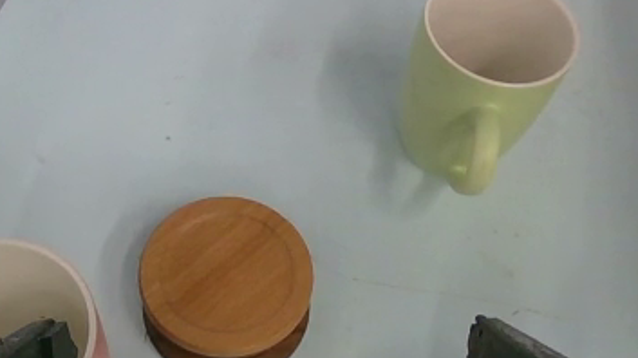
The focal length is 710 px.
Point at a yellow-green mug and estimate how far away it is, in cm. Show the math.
Location: (496, 42)
Edge pixels: (415, 35), (540, 113)
Size in the image = sqrt((540 - 415)^2 + (113 - 35)^2) = 147 px
Actual size: about 7.5 cm
Distance = focal length * actual size / size in the image = 710 * 7.5 / 147 = 36.2 cm
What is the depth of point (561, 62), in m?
0.357
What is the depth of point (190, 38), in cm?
47.7
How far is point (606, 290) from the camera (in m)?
0.409
